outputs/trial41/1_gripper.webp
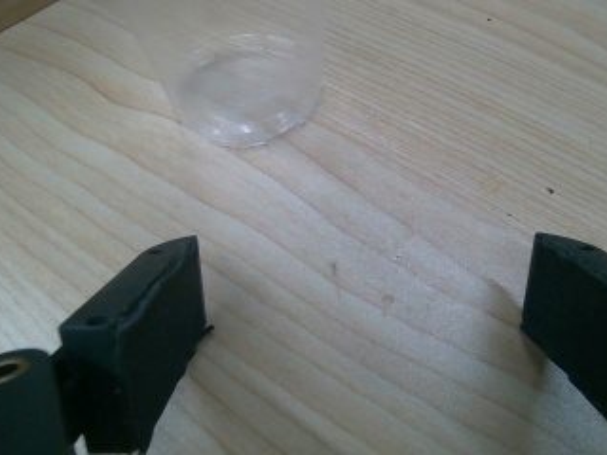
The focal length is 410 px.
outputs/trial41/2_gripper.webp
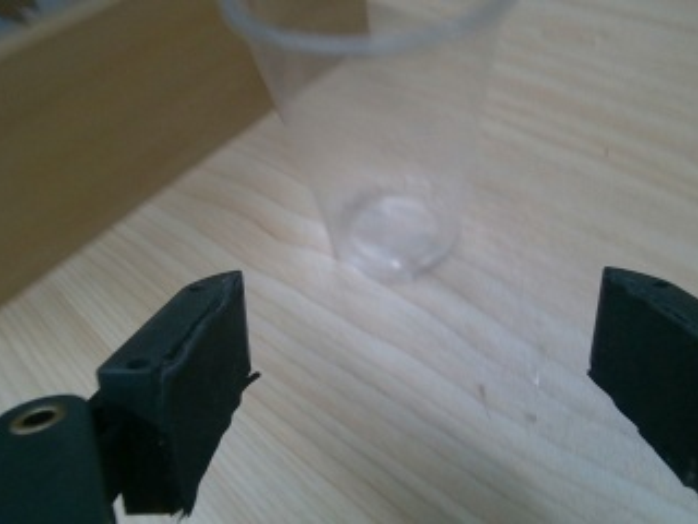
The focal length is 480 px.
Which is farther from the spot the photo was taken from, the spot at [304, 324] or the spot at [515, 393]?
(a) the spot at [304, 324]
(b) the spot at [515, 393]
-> a
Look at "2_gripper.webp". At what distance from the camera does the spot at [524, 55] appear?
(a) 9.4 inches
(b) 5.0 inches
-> a
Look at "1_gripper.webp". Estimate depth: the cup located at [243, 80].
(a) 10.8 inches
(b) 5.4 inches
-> b
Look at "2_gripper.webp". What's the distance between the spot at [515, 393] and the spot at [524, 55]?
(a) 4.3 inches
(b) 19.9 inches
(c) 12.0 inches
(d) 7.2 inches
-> d
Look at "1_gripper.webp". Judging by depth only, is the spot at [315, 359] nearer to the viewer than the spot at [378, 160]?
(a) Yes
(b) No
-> a
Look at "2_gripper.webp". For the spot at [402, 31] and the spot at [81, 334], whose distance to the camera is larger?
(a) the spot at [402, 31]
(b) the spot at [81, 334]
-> a
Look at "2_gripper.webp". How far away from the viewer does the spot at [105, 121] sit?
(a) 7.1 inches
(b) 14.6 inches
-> a
